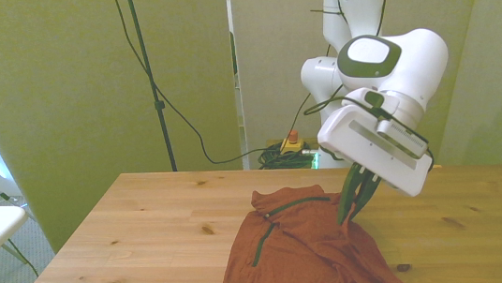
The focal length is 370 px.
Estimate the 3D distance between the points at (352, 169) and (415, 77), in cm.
17.2
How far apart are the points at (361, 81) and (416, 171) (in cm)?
17.7
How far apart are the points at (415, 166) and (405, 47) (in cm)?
19.3
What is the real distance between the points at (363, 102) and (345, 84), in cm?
10.2
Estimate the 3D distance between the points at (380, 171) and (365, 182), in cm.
3.0
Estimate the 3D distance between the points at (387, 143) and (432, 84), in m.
0.115
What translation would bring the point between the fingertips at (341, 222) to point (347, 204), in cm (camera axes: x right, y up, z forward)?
0.9, 2.9, -1.1
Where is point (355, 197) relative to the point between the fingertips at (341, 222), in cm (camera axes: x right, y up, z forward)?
2.1, 4.1, -0.8
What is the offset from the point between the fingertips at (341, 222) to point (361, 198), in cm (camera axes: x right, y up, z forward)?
3.3, 4.0, -0.4
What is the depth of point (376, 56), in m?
0.588
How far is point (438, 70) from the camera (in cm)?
58.1
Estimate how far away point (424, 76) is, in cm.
57.2
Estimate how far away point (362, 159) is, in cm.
57.8
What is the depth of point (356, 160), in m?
0.578
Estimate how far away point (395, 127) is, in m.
0.578
